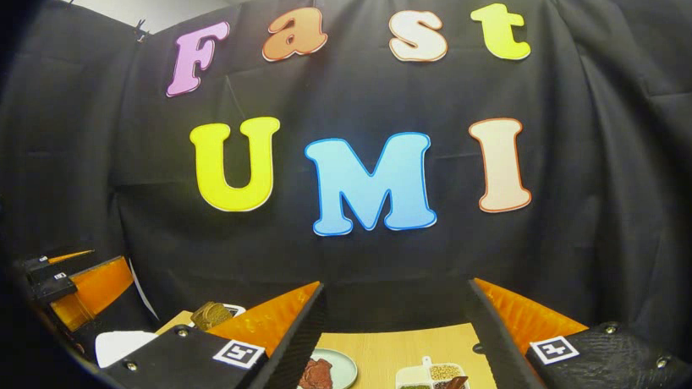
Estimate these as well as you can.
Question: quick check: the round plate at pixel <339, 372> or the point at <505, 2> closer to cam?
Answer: the round plate at pixel <339, 372>

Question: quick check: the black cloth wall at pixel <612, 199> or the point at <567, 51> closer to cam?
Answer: the black cloth wall at pixel <612, 199>

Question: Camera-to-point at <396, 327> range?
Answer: 724 mm

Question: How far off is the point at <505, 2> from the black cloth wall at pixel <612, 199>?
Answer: 979 mm

